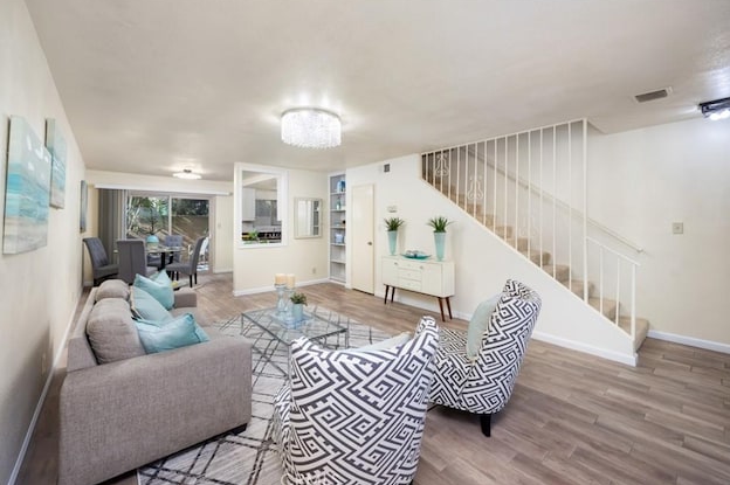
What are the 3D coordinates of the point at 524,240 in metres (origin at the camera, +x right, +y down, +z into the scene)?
(2.11, -0.03, 4.13)

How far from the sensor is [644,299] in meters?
3.69

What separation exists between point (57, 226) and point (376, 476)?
346 centimetres

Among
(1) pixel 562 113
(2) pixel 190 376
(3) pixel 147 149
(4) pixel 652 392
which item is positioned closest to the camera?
(2) pixel 190 376

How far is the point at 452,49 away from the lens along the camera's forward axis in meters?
1.97

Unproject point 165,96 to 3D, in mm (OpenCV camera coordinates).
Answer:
(-1711, -1253, 2673)

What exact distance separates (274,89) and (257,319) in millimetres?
2095

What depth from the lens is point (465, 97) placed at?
8.89ft

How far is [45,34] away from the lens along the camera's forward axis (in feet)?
5.93

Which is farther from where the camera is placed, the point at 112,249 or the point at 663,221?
the point at 112,249

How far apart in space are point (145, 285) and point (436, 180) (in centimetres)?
405

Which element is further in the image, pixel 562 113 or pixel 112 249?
pixel 112 249

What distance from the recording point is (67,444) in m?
1.41

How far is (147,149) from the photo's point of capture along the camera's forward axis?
179 inches

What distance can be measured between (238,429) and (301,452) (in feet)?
3.34

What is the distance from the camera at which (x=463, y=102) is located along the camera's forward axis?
2.82m

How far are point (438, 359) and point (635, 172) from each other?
11.6 ft

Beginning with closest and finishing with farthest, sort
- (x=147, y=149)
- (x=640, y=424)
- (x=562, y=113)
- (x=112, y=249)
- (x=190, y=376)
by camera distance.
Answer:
(x=190, y=376)
(x=640, y=424)
(x=562, y=113)
(x=147, y=149)
(x=112, y=249)

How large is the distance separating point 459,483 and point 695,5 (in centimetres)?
272

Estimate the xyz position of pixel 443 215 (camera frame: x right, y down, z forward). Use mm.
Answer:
(1150, -392, 4555)

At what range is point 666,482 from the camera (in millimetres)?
1608

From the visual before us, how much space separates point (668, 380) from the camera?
8.69 feet

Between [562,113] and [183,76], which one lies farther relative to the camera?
[562,113]
